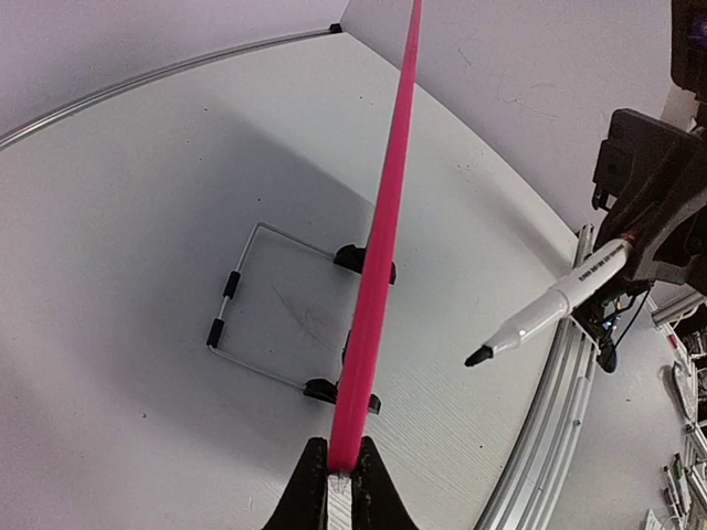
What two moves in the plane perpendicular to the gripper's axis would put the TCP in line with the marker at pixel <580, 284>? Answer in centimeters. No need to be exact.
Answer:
7cm to the right; 4cm up
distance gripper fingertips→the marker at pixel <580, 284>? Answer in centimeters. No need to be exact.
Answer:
8cm
